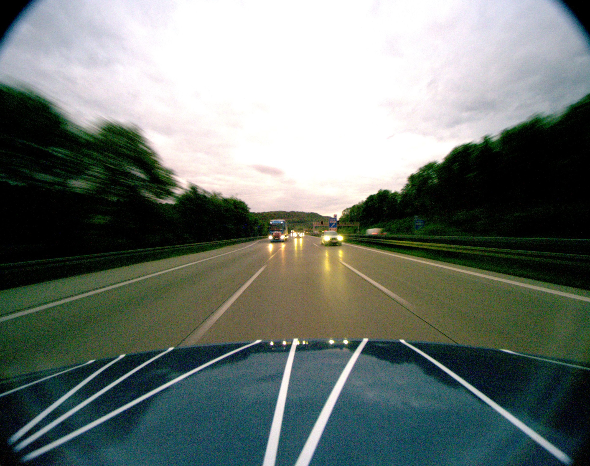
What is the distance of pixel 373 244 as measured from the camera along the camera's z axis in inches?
827

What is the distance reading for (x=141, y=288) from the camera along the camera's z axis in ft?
21.6

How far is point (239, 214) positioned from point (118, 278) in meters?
39.3

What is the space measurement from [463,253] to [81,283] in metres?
15.4

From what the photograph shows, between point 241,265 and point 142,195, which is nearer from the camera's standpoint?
point 241,265

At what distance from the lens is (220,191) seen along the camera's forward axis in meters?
39.0

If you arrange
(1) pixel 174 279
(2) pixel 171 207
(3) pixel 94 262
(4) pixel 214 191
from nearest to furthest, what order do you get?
(1) pixel 174 279 → (3) pixel 94 262 → (2) pixel 171 207 → (4) pixel 214 191

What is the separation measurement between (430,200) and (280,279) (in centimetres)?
7248

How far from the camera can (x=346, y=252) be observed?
52.2 ft

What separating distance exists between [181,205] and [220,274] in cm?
2367

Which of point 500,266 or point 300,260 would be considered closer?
point 500,266

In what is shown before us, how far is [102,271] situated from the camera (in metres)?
9.50

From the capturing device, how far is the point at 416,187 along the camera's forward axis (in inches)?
2719

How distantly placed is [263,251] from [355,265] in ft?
35.8

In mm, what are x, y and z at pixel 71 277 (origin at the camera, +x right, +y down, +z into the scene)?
(-9108, 1719, 8381)

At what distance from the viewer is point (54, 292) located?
21.0 ft

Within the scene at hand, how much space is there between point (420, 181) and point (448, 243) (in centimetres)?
6997

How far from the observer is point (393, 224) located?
7553 centimetres

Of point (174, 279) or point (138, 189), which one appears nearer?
point (174, 279)

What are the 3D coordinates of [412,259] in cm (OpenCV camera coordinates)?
(634, 134, 1131)

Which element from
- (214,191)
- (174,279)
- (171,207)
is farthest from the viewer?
(214,191)

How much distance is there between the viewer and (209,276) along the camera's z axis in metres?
8.23

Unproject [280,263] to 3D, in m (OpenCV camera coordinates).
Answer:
(-0.86, 1.52, 11.20)
